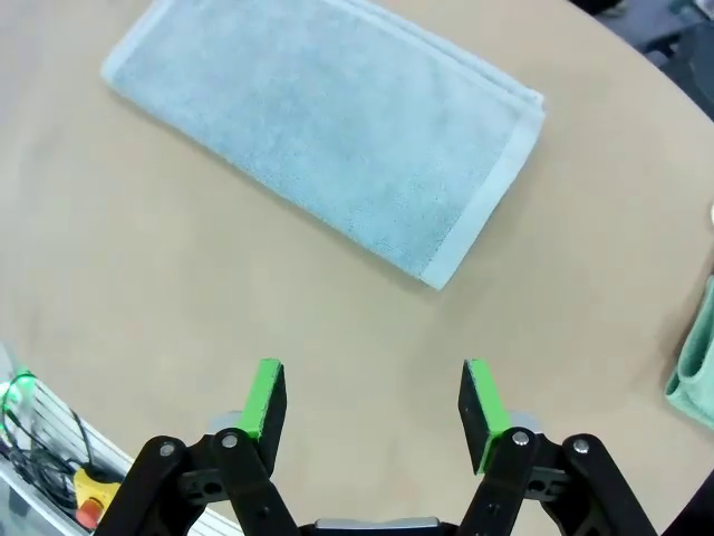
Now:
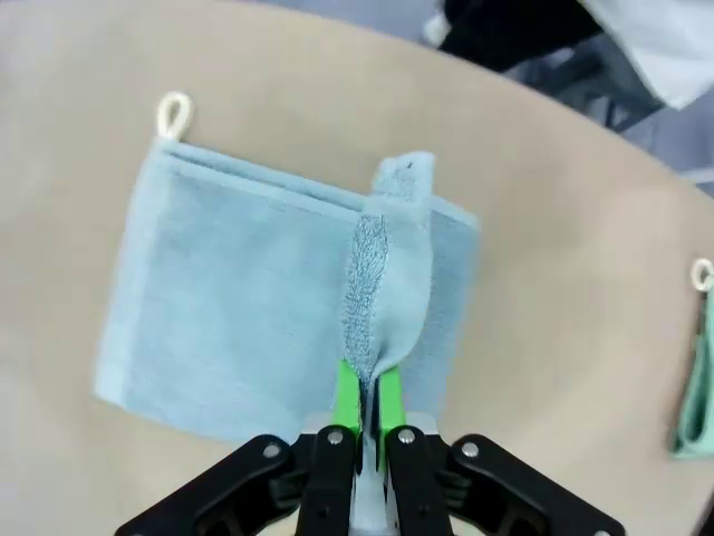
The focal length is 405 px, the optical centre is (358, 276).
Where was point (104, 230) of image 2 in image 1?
[214, 31]
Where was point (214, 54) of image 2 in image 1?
out of view
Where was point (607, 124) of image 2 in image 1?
hidden
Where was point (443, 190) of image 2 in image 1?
[470, 53]
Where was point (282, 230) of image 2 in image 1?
[343, 50]
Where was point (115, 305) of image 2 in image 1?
[203, 80]
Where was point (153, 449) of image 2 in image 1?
[186, 198]
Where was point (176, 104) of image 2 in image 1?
out of view
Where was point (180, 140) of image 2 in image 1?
out of view
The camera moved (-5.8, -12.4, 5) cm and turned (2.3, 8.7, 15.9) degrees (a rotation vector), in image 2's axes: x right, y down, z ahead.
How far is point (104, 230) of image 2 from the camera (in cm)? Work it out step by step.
Same point in image 1: (214, 31)
Lens distortion: too large to triangulate
Depth by eye ≈ 22.2 cm
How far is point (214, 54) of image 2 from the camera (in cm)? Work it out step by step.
Same point in image 1: out of view, so can't triangulate
Depth by eye ≈ 22.1 cm
